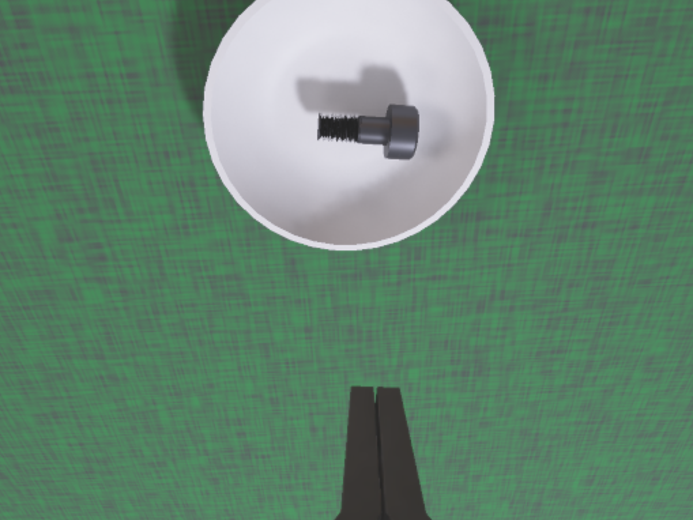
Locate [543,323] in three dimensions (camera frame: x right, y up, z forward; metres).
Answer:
(0.116, -0.037, 0.304)

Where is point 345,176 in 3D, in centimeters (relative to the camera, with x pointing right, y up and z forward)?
(-0.1, 4.0, 24.1)

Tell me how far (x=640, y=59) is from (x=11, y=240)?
0.31 m

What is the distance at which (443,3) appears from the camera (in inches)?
7.13

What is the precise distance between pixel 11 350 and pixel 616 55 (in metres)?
0.35

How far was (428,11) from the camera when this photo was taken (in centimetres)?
18.8

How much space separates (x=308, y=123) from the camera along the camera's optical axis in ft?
0.74

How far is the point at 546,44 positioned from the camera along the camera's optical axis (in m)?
0.21

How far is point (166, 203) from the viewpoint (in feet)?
0.82

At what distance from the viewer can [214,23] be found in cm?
20.5

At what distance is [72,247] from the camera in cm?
26.2

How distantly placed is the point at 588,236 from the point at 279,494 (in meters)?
0.29

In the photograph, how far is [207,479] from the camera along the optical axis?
0.38 meters
